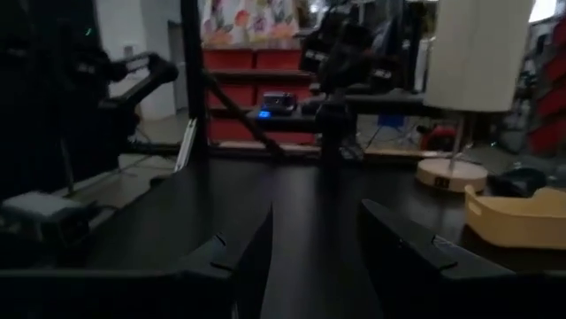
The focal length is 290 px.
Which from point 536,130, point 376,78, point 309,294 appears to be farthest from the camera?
point 536,130

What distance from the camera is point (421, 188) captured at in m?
0.613

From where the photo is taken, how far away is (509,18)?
48.8 cm

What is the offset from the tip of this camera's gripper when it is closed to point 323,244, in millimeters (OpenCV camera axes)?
(44, 101, 306)

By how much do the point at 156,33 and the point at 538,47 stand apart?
5.381 metres

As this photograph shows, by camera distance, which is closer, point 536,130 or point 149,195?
point 149,195

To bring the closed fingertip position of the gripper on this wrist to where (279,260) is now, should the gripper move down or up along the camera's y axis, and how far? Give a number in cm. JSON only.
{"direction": "down", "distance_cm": 11.2}

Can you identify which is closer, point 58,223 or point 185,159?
point 58,223

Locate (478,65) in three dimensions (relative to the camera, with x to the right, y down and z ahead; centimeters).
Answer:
(34.9, -17.3, 51.5)

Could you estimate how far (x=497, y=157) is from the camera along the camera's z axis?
3.160m

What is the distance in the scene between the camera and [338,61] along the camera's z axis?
50.9 cm

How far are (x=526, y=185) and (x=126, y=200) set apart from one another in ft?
2.714

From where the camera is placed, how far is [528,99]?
310.0 cm

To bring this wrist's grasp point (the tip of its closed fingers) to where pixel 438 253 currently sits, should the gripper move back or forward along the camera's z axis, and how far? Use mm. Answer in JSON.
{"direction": "back", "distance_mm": 45}

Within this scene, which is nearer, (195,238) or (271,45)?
(195,238)

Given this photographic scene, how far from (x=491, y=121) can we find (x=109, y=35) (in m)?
5.843

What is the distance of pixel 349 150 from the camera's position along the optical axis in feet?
2.495

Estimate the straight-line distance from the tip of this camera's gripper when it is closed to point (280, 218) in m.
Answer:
0.382

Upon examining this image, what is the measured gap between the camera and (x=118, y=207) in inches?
20.59

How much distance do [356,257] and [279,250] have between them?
0.106m

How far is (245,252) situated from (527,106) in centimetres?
407.1

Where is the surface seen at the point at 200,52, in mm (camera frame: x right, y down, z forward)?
(-216, -274, 726)

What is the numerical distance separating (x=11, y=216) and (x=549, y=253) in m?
0.761

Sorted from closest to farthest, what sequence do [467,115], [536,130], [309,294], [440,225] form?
[309,294] < [440,225] < [467,115] < [536,130]

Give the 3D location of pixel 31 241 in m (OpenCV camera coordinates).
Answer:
(-0.350, 0.111, 0.393)

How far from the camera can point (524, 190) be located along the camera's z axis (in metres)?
0.598

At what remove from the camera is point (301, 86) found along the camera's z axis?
2.675 m
